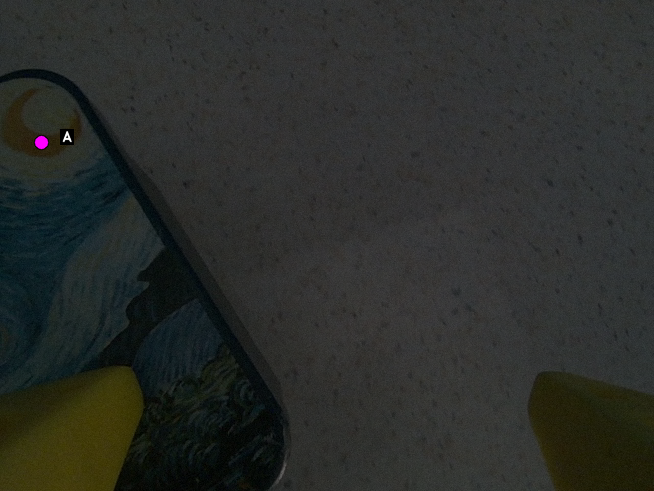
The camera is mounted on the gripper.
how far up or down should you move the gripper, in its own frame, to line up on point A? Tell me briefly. Target offset 50 mm up.
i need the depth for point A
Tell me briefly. 103 mm, roughly.
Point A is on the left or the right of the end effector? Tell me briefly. Going by the photo, left.
